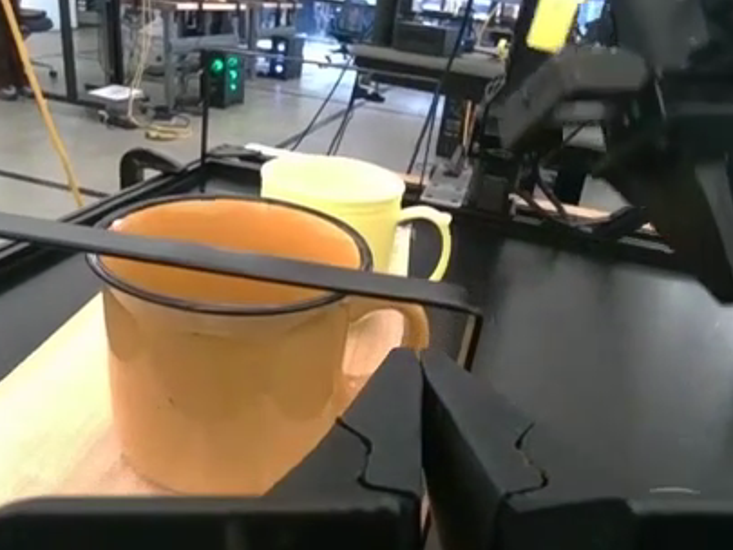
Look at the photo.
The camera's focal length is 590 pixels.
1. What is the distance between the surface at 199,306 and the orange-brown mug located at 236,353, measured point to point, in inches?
Around 0.9 inches.
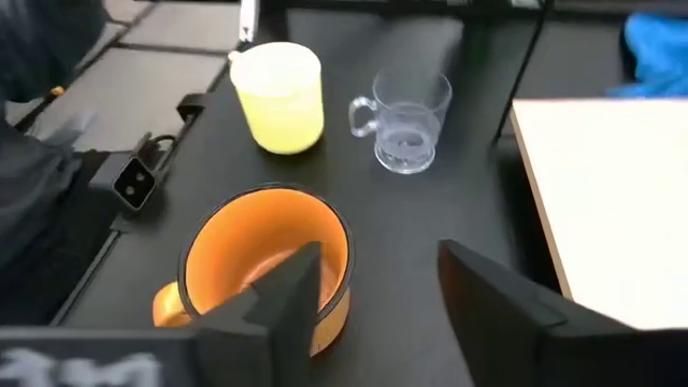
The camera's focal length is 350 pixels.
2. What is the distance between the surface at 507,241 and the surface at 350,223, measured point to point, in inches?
Around 5.7 inches.
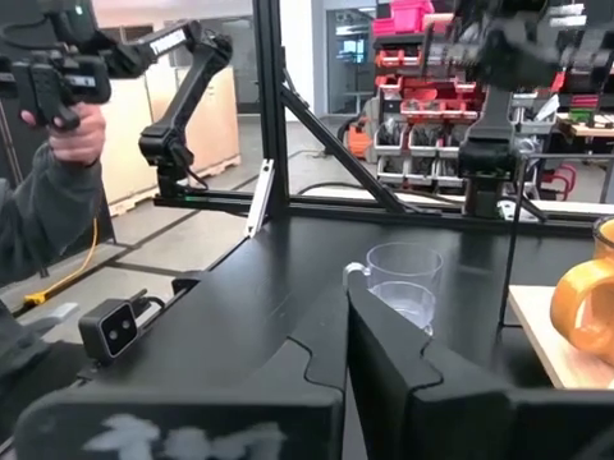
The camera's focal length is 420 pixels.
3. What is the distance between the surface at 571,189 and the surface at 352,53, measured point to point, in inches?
Around 104.4 inches.
